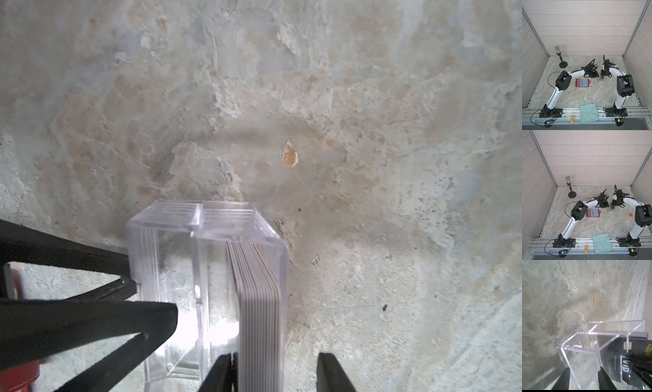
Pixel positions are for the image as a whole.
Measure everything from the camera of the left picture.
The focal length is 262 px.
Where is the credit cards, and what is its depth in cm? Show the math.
Location: (259, 312)
Edges: (238, 339), (283, 336)
Size in the image = √((283 - 238)² + (339 - 336)²) = 45 px
Actual size ≈ 1.4 cm
Distance = focal length · actual size / size in the image = 262 · 1.4 / 45 = 8.2 cm
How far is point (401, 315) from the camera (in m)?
0.145
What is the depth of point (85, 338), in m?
0.092
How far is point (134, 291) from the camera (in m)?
0.160
